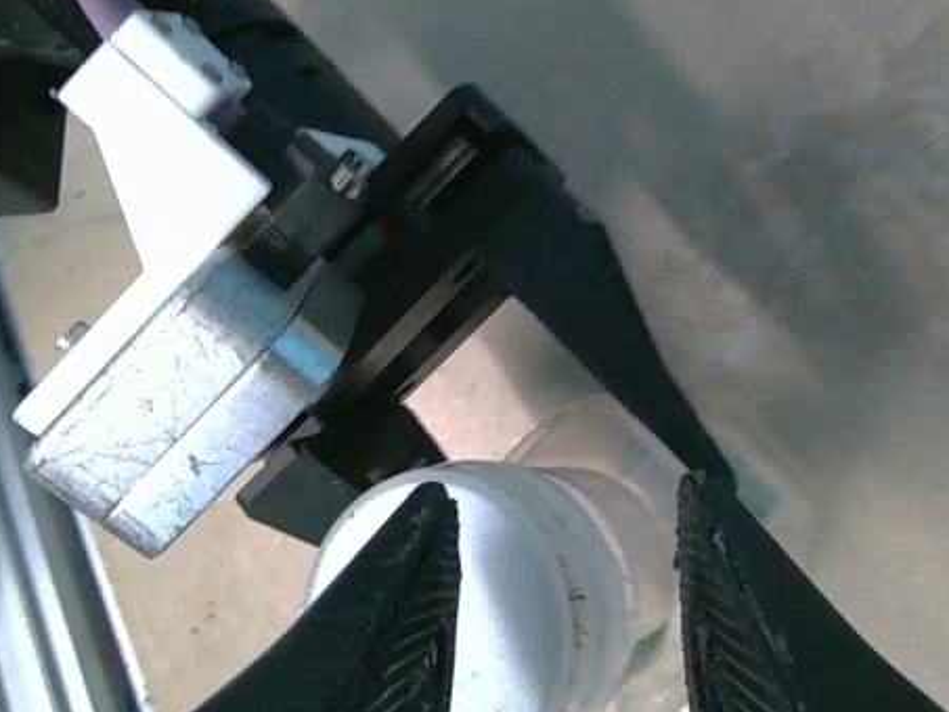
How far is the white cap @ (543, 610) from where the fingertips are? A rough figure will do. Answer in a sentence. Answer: The distance from the fingertips to the white cap @ (543, 610) is 0.01 meters.
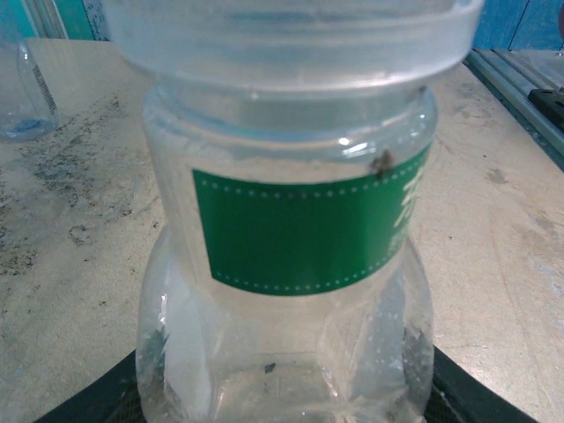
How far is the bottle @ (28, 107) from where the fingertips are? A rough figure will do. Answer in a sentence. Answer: The distance from the fingertips to the bottle @ (28, 107) is 0.33 meters.
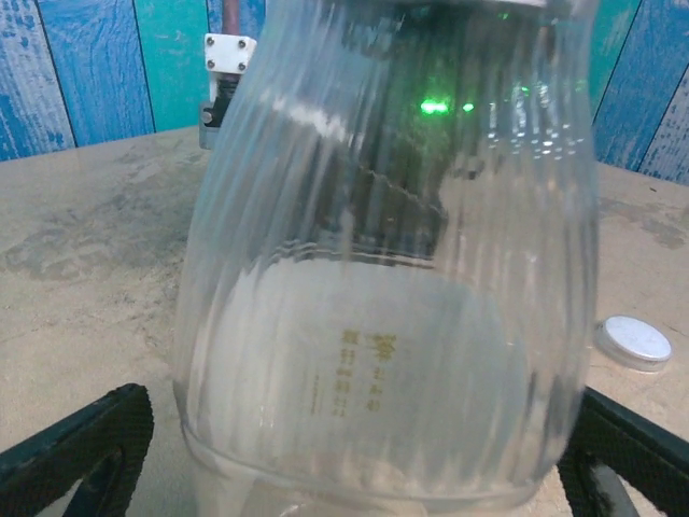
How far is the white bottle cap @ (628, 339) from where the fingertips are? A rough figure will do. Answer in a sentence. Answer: The distance from the fingertips to the white bottle cap @ (628, 339) is 0.23 meters.
